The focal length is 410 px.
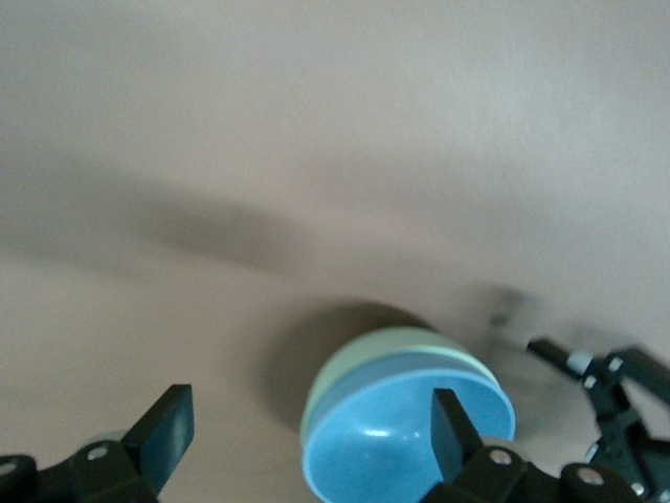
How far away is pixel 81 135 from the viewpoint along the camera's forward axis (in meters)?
0.216

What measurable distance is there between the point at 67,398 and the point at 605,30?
412 millimetres

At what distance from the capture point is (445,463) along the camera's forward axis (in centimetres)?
13.1

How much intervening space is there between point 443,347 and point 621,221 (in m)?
0.154

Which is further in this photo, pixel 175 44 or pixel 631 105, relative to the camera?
pixel 631 105

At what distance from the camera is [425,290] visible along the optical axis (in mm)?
278

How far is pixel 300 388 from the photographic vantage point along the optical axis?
0.997ft

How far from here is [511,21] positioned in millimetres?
213

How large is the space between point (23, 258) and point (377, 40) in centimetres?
24.0

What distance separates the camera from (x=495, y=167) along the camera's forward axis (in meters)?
0.246

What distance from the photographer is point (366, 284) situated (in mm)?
272

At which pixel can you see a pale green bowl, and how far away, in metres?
(351, 367), 0.234 metres

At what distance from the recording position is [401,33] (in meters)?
0.211

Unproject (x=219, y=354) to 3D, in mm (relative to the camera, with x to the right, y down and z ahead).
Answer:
(-84, 69, 284)

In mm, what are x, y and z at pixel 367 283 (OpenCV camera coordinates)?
(20, 18, 272)

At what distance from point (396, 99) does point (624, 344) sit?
26.5cm

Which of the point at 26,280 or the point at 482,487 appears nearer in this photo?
the point at 482,487
